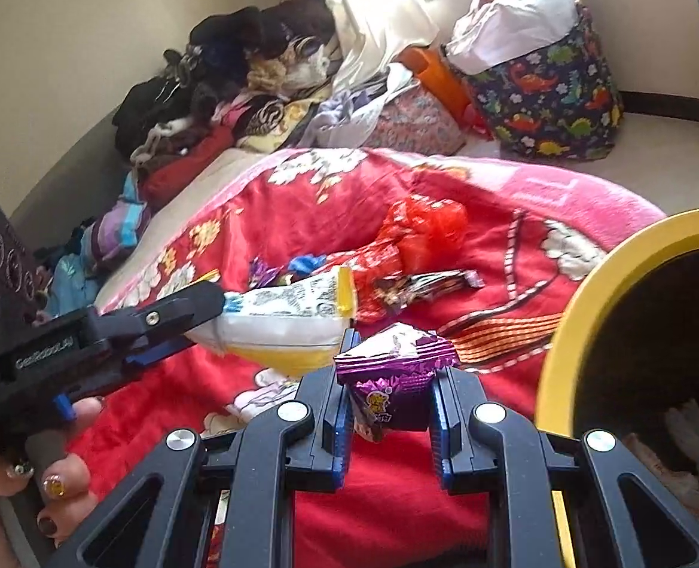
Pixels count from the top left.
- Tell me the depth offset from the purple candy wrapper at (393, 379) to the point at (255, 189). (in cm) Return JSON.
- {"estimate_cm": 61.2}
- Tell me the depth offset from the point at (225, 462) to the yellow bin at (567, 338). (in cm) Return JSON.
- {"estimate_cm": 10.1}
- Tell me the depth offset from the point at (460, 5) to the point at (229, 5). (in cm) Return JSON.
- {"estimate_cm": 62.9}
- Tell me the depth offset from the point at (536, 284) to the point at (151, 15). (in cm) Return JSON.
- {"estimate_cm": 144.3}
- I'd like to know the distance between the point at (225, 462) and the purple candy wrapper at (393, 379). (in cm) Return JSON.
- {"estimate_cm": 4.6}
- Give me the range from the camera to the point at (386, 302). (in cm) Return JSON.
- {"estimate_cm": 27.1}
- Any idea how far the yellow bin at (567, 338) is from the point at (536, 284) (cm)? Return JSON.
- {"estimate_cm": 7.6}
